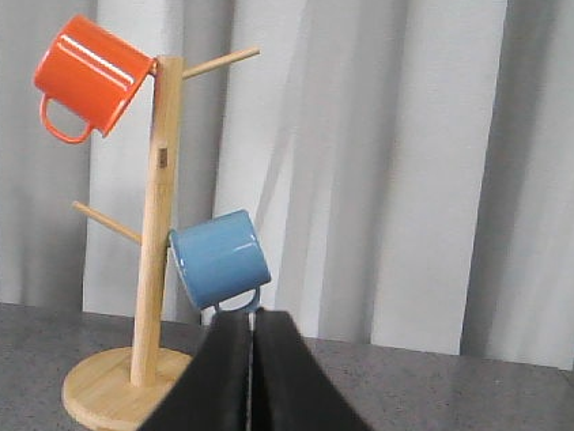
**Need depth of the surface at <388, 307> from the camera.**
Around 0.726 m.

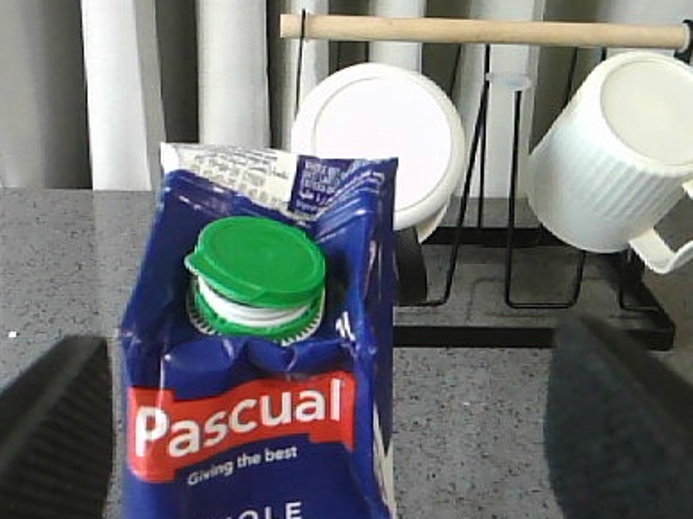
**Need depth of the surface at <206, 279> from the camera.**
Around 0.184 m.

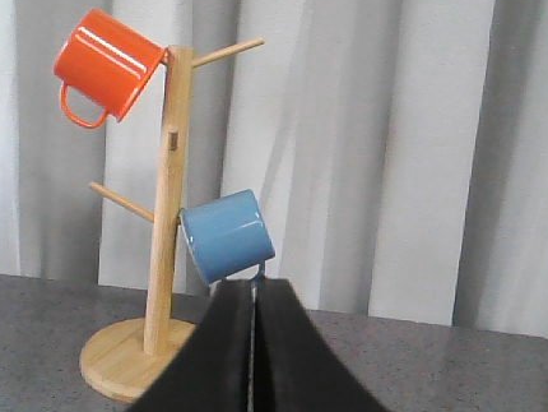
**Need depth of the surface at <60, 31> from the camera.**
Around 0.667 m.

